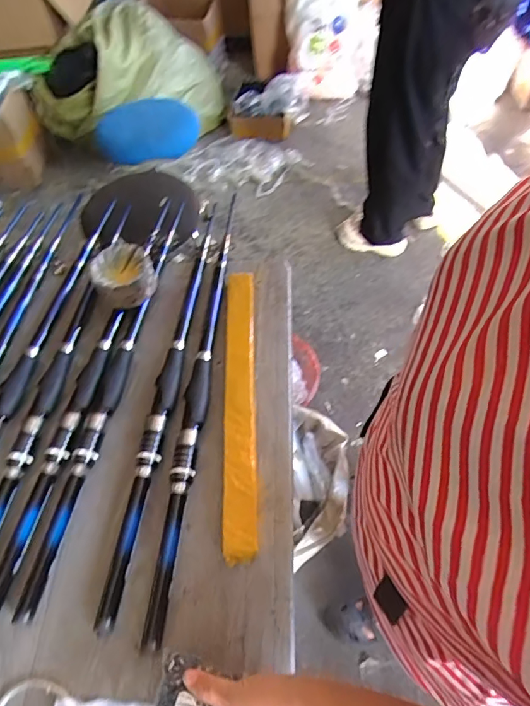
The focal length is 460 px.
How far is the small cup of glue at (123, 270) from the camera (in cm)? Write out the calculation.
Edges: (104, 248), (142, 303)
Real span ≈ 9.7 cm
Apparent span = √((142 − 104)² + (303 − 248)²) = 67 px
Distance from the camera = focal length × real span / apparent span = 460 × 9.7 / 67 = 66.6 cm
